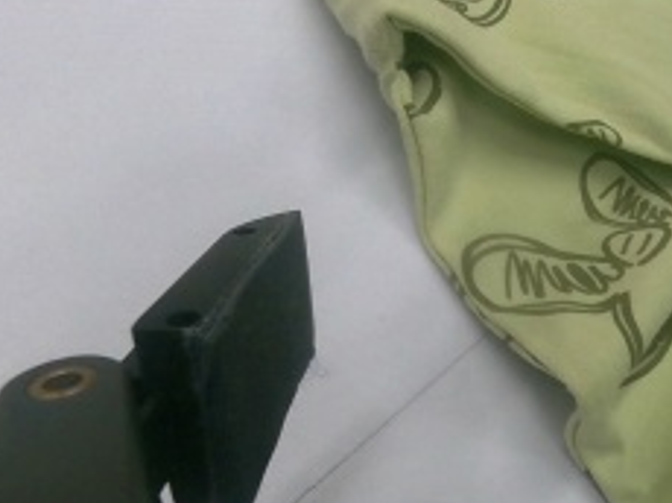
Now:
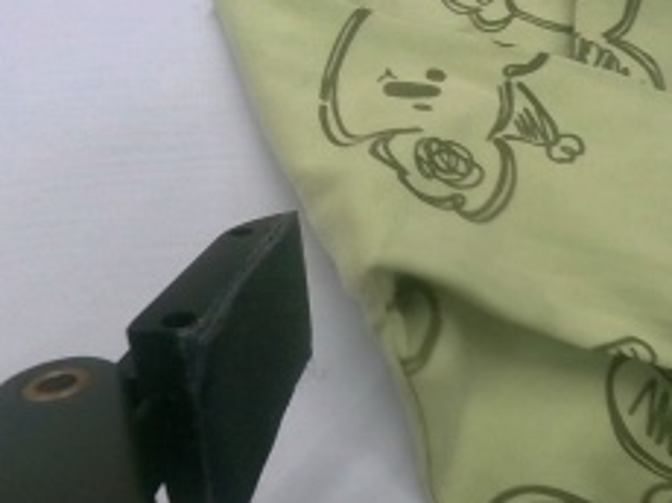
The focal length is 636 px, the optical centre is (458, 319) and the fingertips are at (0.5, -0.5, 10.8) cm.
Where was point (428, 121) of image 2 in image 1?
out of view
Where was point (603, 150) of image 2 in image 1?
out of view
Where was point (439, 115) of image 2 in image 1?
out of view
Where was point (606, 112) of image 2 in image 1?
out of view
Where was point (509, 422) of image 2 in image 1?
[495, 191]
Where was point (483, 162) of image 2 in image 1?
out of view
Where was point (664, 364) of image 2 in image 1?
[627, 146]
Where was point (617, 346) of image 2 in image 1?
[589, 125]
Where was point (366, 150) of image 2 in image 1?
out of view
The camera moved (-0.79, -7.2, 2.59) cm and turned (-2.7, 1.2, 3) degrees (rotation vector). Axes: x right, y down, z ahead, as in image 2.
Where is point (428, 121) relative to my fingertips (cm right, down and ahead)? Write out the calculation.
In image 1: out of view, so can't triangulate
Depth ≈ 16.3 cm
Right of the camera = (x - centre x) * depth / focal length = (428 - 458) * 16.3 / 636 = -0.8 cm
Down from the camera = (y - centre y) * depth / focal length = (121 - 319) * 16.3 / 636 = -5.1 cm
Offset = (right, down, depth) - fingertips = (-0.8, -5.1, 16.3) - (0.5, -0.5, 10.8) = (-1.3, -4.6, 5.5) cm
Would the fingertips close on that exact spot? no
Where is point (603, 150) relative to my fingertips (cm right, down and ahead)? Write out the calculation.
In image 1: out of view, so can't triangulate
Depth ≈ 17.7 cm
Right of the camera = (x - centre x) * depth / focal length = (603 - 458) * 17.7 / 636 = 4.0 cm
Down from the camera = (y - centre y) * depth / focal length = (150 - 319) * 17.7 / 636 = -4.7 cm
Offset = (right, down, depth) - fingertips = (4.0, -4.7, 17.7) - (0.5, -0.5, 10.8) = (3.5, -4.2, 6.9) cm
Would the fingertips close on that exact spot? no
